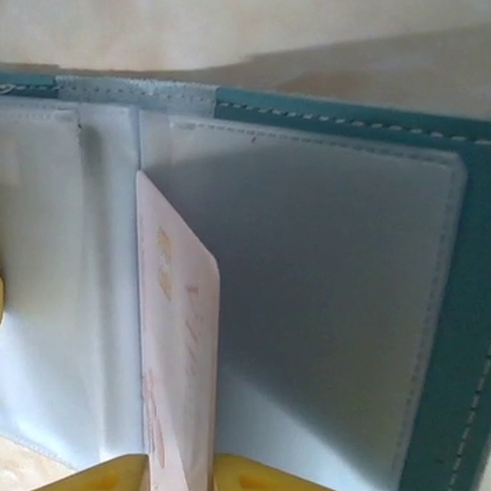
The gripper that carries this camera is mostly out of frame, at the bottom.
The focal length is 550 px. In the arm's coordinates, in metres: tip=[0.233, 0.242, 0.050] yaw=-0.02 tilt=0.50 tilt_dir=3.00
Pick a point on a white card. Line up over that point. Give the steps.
White card: pixel (179, 324)
Going straight down, the gripper lands at: (253, 378)
Offset right in the image ≈ -0.006 m
Offset up in the image ≈ 0.022 m
Image right, in the arm's axes = (cos(yaw), sin(yaw)) = (cos(-0.02), sin(-0.02)) = (1.000, -0.020)
Image up, in the arm's axes = (-sin(yaw), cos(yaw)) = (0.020, 1.000)
Move = offset right × image right + offset up × image up = -0.006 × (1.000, -0.020) + 0.022 × (0.020, 1.000) = (-0.006, 0.022) m
New position = tip + move = (0.233, 0.242) + (-0.006, 0.022) = (0.227, 0.264) m
Length of the move = √((-0.006)² + 0.022²) = 0.023 m
Lined up already (within 0.02 m)? 0.023 ≥ 0.02, so no
